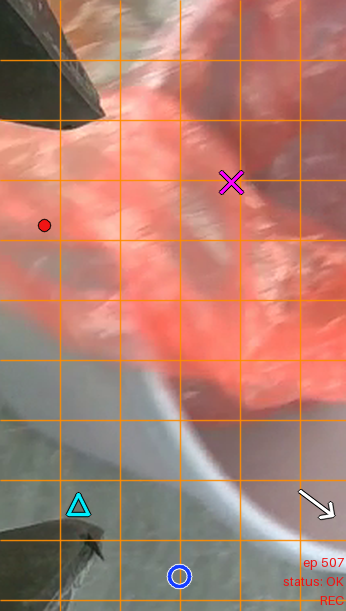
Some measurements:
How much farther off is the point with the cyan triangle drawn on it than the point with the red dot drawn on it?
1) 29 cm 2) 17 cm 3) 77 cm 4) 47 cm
1
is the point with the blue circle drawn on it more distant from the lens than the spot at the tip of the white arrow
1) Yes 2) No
1
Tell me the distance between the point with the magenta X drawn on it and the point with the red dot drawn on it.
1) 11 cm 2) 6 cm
2
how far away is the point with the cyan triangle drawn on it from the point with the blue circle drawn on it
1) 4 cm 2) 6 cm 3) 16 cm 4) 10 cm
4
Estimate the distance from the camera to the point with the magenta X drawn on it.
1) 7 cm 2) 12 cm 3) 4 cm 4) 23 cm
4
